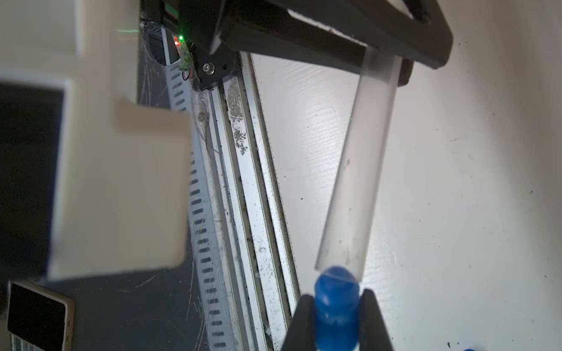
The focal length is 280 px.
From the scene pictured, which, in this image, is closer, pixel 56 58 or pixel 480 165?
pixel 56 58

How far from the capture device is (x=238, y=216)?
33.8 cm

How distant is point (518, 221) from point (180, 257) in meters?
0.24

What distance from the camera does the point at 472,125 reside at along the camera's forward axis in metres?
0.21

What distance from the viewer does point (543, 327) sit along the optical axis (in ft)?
0.63

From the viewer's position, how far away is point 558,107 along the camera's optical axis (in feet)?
0.58

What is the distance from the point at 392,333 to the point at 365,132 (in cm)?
22.4

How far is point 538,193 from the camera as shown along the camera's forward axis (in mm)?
188

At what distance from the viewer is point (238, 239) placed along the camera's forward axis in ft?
1.11

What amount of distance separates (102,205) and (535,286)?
27.0cm

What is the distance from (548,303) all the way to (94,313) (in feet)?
1.79

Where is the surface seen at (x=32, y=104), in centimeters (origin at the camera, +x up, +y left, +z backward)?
(1.2, 4.2, -5.6)

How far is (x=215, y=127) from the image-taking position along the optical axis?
351 millimetres

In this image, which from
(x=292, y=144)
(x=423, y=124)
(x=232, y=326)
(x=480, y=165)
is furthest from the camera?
(x=232, y=326)

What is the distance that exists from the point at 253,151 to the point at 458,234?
0.22 meters

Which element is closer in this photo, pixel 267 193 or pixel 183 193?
pixel 183 193

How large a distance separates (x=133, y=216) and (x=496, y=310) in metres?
0.26

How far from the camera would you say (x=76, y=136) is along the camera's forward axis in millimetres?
58

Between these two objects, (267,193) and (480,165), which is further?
(267,193)

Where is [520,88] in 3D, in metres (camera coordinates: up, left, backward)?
(0.063, -0.187, -0.190)

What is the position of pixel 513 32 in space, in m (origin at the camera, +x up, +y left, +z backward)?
(0.105, -0.184, -0.190)

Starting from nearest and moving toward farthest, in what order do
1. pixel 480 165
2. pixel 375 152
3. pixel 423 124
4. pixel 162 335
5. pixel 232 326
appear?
pixel 375 152, pixel 480 165, pixel 423 124, pixel 232 326, pixel 162 335

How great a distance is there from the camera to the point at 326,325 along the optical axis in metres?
0.09
